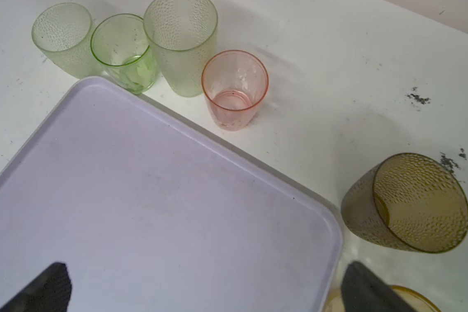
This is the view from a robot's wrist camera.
The axial distance from the jaws to the low pink translucent tumbler is 27 cm.
Measured left/right from the fingertips, the low pink translucent tumbler sits 4 cm to the right.
Straight-line range from the fingertips to the pale lavender plastic tray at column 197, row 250: 23 cm.
